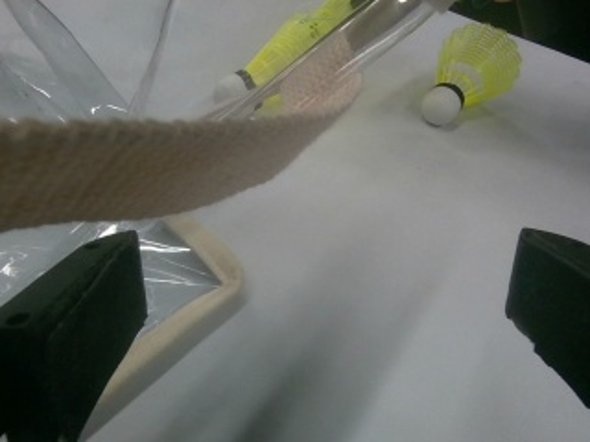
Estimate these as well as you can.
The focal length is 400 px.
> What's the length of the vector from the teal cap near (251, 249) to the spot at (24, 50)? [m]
The camera can't see the teal cap from here.
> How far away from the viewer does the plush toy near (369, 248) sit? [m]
This photo doesn't show any plush toy.
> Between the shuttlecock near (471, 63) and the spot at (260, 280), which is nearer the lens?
It's the spot at (260, 280).
